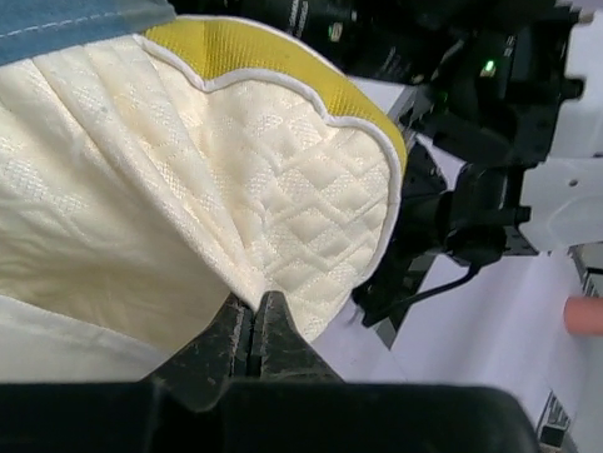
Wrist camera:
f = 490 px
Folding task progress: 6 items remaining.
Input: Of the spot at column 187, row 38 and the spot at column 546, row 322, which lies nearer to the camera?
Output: The spot at column 187, row 38
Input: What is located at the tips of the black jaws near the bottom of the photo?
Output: Cream-coloured quilted fabric
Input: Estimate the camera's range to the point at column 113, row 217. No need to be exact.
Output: 16 cm
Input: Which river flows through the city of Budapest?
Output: The Danube
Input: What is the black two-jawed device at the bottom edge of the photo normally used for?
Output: It is normally used for grasping and holding objects.
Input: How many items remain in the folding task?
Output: 6 items
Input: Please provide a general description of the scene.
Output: A black gripper at the bottom of the view reaches towards a cream quilted fabric item with yellow and white edging and a blue section at the upper left. Black robotic equipment with small green lights stands to the right, with a pale surface visible behind and below it.
